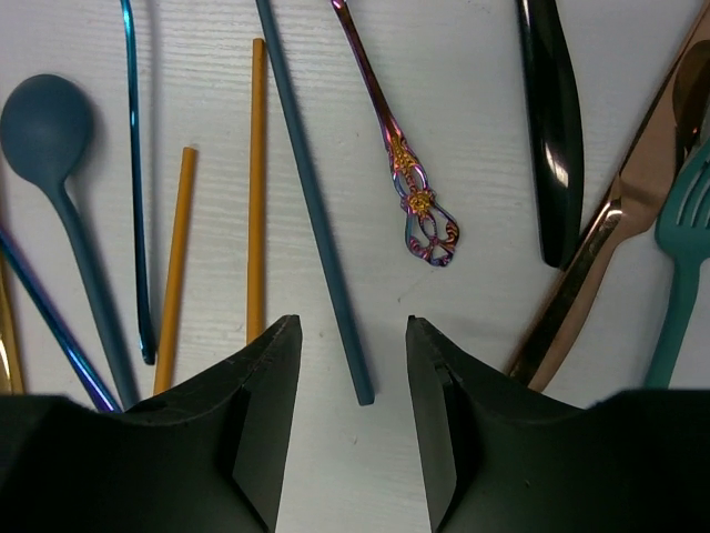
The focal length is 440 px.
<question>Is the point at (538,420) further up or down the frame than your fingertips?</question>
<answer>down</answer>
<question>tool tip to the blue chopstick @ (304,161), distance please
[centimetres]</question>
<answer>6.5</answer>
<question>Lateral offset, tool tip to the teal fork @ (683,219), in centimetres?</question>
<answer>right: 11.6</answer>
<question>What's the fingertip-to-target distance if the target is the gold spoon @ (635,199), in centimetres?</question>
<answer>10.9</answer>
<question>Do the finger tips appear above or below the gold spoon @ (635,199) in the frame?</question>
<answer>below</answer>
